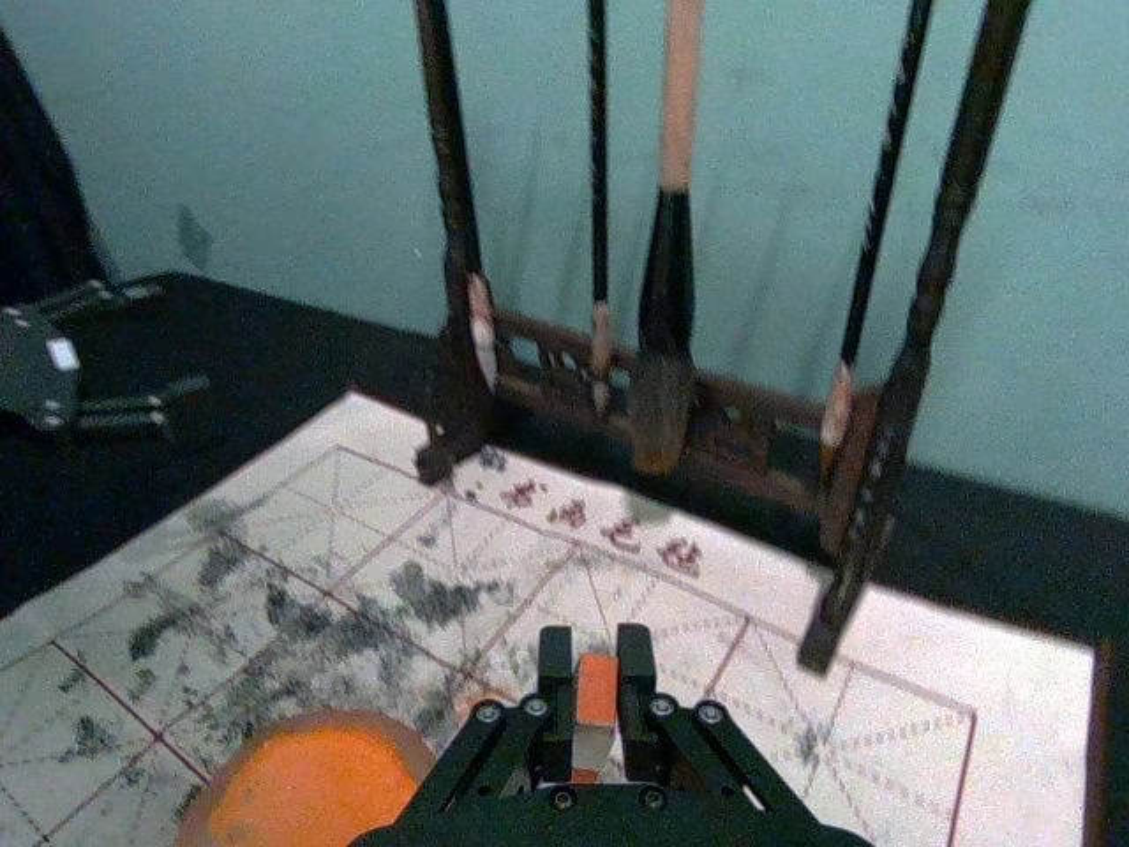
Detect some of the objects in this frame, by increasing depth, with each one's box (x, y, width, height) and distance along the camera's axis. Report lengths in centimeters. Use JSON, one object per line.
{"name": "orange round object", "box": [178, 711, 256, 136], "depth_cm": 27.1}
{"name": "wooden brush stand", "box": [415, 0, 615, 672], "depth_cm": 28.5}

